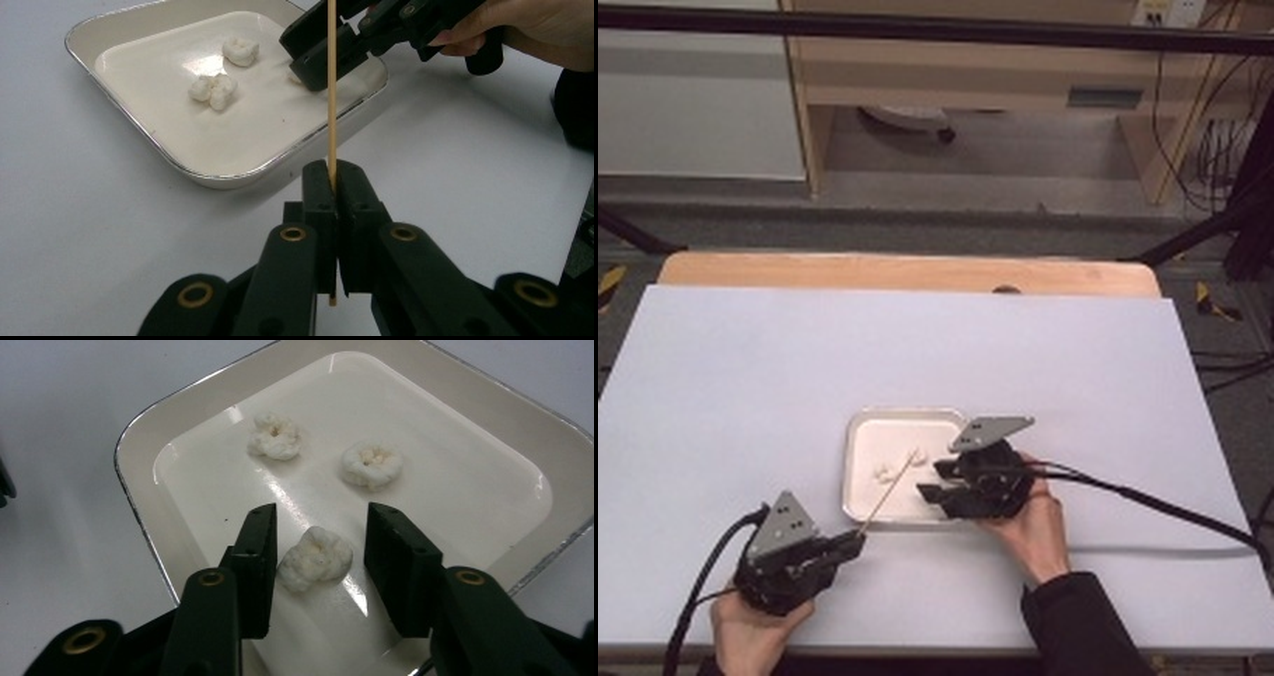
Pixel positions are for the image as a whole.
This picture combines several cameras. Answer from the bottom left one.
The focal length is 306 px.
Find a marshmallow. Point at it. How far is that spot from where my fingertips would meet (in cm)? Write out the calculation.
Where the fingertips would meet: at (320, 525), depth ≈ 11.2 cm
Marshmallow: at (317, 556), depth ≈ 10.6 cm
Ahead = object depth - fingertip depth = 10.6 - 11.2 = -0.6 cm
Right of the fingertips ≈ -0.2 cm
Down from the fingertips ≈ 1.0 cm
Straight-line distance = √(ahead² + right² + down²) = √((-0.6)² + (-0.2)² + 1.0²) = 1.2 cm
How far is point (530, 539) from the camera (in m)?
0.103
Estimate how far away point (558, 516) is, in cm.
10.4
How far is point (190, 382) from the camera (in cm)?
18.0
